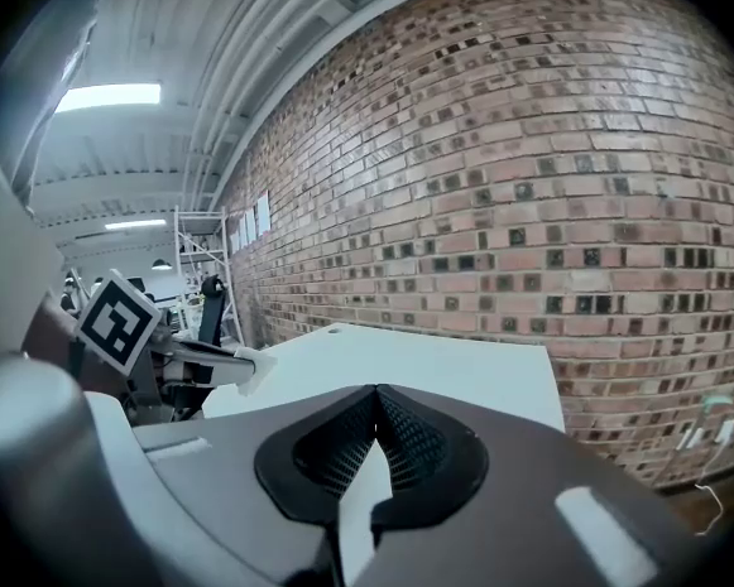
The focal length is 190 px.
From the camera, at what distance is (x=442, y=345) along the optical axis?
1.695 feet

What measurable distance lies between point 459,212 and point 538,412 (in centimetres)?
50.8

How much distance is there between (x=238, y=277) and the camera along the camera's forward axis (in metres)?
1.929

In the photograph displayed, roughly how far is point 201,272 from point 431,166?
3.425 meters

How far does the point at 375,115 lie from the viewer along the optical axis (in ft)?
1.919

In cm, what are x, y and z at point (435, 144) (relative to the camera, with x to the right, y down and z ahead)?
(20.7, -46.5, 48.2)

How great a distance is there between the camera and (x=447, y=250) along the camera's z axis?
0.530 m

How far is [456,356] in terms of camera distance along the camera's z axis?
43.9cm

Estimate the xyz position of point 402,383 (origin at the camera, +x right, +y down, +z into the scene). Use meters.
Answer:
(0.073, 0.190, 0.376)

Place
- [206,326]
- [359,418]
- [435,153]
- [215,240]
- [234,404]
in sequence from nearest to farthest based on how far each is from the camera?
[359,418], [234,404], [435,153], [206,326], [215,240]

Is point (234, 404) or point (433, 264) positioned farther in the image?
point (433, 264)

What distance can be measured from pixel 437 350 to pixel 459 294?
6.94 inches

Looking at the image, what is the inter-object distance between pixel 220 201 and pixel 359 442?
3.453 m

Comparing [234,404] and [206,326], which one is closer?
[234,404]

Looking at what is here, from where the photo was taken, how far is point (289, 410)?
0.249 ft

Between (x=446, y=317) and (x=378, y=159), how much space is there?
61.0cm

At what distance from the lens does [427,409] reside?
76 millimetres

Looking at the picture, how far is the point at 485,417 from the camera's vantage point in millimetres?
65

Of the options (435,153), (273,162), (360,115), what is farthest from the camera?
(273,162)

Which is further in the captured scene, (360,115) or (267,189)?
(267,189)

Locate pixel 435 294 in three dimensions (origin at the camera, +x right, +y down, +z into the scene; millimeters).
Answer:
(215, 4, 579)

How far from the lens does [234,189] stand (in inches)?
70.17

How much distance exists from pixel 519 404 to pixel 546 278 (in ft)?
1.085
